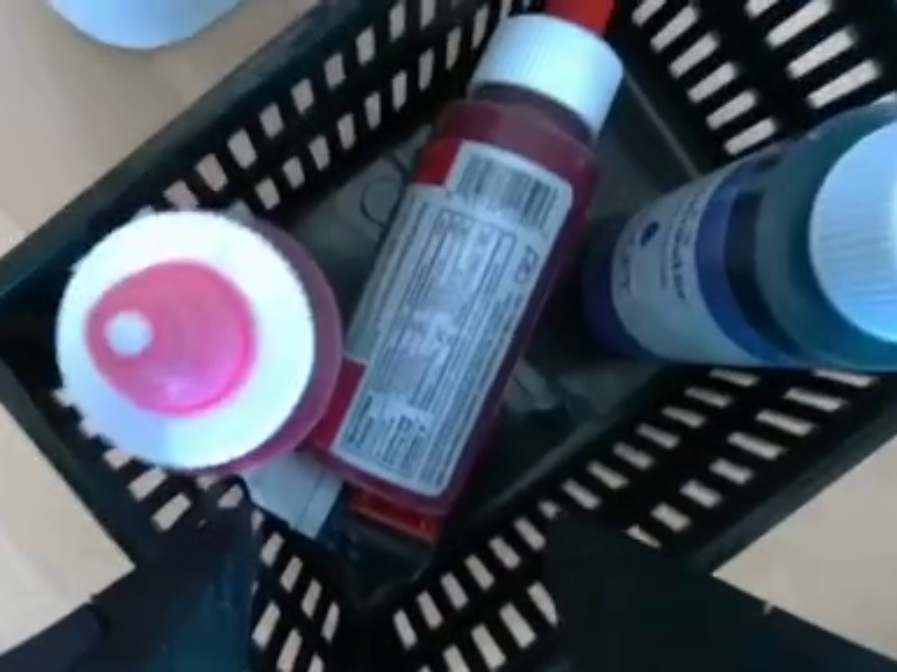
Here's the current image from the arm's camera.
(1) Within the camera frame, is the red bottle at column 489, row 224 situated up or down from the white cap at column 551, row 56?
Solution: down
(2) Would translating the gripper in the image's +x direction increase its horizontal distance from the red bottle? Return a boolean.
Solution: False
(3) i'm wondering: would 10 cm forward take the fingertips past the white cap at column 551, row 56? Return a boolean.
Solution: True
(4) To line up with the white cap at column 551, row 56, does the gripper go right or left?
Solution: right
